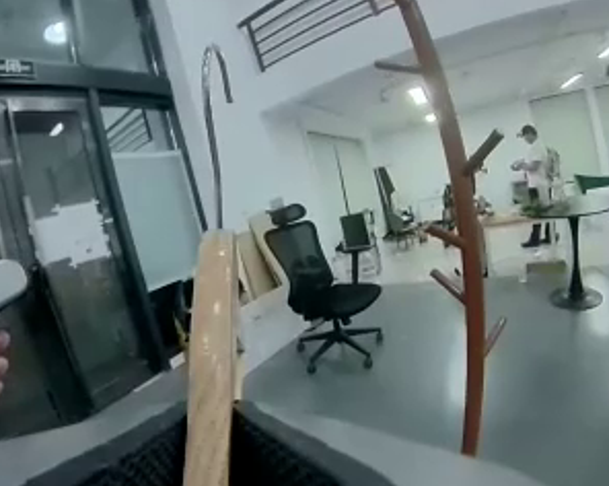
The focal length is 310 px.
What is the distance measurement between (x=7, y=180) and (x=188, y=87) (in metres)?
1.974

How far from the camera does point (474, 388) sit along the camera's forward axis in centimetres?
55.0

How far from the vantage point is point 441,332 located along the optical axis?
2518 millimetres

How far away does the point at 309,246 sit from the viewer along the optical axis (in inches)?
102.98

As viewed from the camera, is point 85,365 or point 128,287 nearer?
point 85,365

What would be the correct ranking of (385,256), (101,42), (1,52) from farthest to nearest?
(385,256)
(101,42)
(1,52)

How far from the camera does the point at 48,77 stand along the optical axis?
169.6cm

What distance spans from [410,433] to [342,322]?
0.981 metres

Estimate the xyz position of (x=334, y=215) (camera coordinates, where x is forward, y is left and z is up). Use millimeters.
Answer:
(6149, -583, 534)

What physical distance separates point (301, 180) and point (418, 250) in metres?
3.139

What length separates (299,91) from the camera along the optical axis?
3621mm

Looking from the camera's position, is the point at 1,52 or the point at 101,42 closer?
the point at 1,52

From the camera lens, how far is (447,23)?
277.7cm

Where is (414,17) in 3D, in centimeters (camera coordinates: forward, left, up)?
(45.0, -19.5, 35.6)

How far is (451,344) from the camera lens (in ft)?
7.471

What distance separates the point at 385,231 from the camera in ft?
27.287

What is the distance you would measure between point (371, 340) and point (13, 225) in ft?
9.485

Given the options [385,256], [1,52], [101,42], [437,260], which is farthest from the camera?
[385,256]

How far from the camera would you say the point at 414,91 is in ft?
14.679

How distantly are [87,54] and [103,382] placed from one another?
2995 mm

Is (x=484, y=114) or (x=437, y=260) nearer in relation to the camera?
(x=437, y=260)

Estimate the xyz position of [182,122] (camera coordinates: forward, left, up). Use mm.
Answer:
(2946, 1228, 1285)

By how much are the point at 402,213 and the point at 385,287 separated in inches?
167.22
